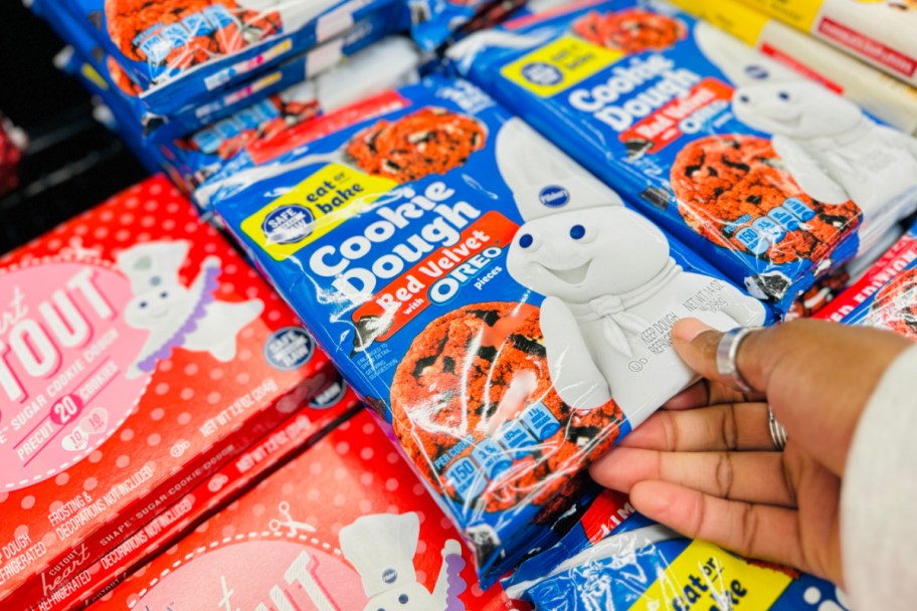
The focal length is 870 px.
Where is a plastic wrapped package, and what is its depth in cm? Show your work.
Pixel: (481, 299)
Endpoints: (312, 143), (625, 432)
Size in the image = √((625 - 312)² + (432 - 143)²) = 426 px
Physical size ≈ 16.9 cm
Depth = focal length × physical size / size in the image = 870 × 16.9 / 426 = 34.5 cm
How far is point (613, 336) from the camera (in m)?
0.332
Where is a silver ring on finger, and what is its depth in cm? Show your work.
Pixel: (730, 358)
Endpoints: (732, 387), (733, 329)
Size in the image = √((733 - 732)² + (387 - 329)²) = 58 px
Physical size ≈ 2.1 cm
Depth = focal length × physical size / size in the image = 870 × 2.1 / 58 = 31.5 cm
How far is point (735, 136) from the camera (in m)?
0.392
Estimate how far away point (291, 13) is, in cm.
39.7
